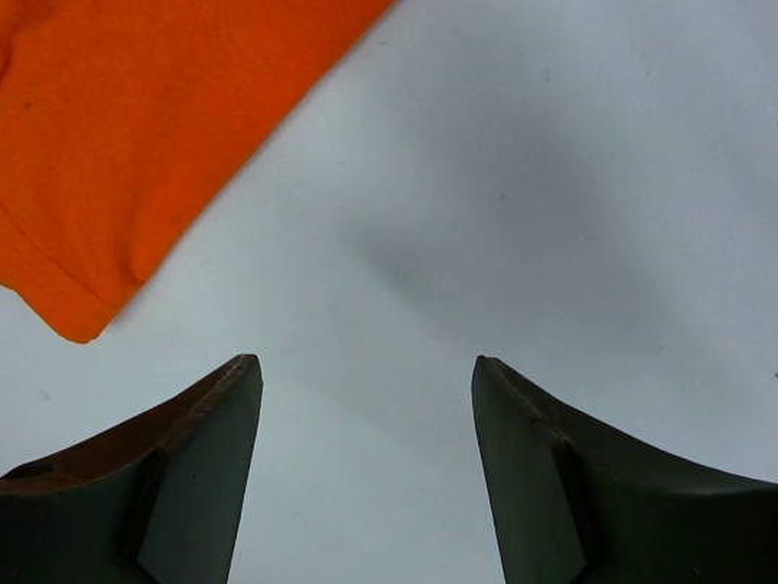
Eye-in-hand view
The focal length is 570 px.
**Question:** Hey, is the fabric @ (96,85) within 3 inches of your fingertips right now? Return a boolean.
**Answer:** False

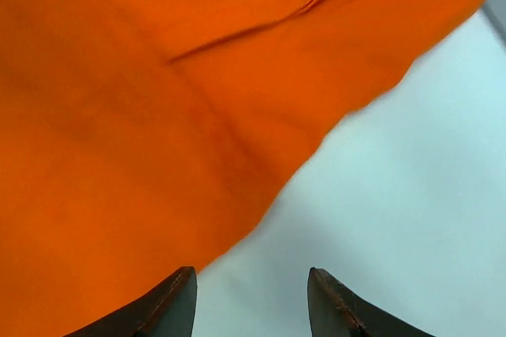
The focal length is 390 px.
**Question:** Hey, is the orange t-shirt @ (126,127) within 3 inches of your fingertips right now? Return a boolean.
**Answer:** False

